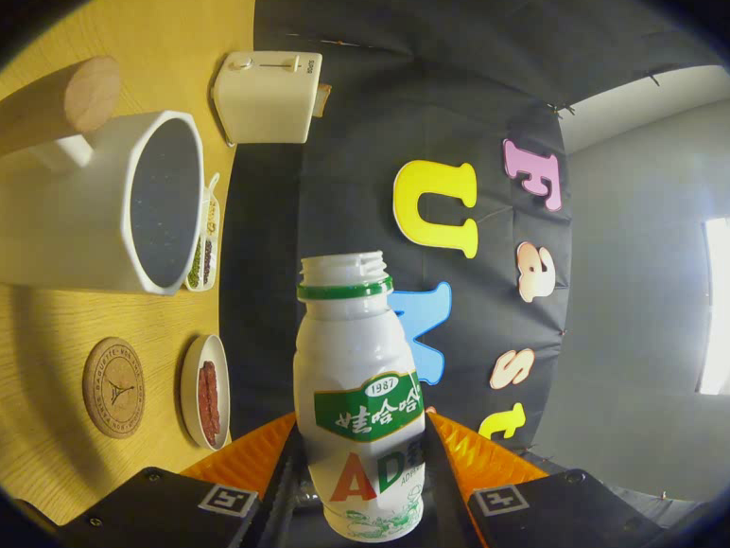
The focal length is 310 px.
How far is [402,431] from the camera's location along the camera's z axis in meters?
0.105

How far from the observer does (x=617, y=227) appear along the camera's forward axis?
1612mm

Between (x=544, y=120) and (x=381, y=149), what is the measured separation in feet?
3.048

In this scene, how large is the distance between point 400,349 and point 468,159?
108.2 cm

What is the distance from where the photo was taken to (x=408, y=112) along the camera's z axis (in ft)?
3.049

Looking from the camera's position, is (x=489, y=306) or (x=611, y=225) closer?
(x=489, y=306)

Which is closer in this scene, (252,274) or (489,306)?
(252,274)

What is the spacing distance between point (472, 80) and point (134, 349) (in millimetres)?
1446

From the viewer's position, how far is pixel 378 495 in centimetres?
9.8

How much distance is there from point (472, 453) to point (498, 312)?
1.050m

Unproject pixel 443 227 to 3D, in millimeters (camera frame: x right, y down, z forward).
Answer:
(253, -174, 969)

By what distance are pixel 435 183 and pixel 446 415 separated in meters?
0.942

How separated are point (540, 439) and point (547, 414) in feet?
0.857

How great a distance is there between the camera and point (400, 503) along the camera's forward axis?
0.337ft

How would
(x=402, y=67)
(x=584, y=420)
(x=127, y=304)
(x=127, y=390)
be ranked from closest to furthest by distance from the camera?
(x=127, y=390) → (x=127, y=304) → (x=402, y=67) → (x=584, y=420)

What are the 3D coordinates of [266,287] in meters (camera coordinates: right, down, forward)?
(-0.268, 0.039, 0.811)

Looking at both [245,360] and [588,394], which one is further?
[588,394]

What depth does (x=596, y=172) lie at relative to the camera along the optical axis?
5.776ft

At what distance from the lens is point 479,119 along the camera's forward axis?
1018 mm

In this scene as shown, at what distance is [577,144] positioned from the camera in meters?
1.836

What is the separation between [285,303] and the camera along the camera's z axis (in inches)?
32.54

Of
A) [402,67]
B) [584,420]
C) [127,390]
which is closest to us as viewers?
[127,390]

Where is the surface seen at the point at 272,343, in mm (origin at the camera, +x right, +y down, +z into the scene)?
(-258, 217, 818)
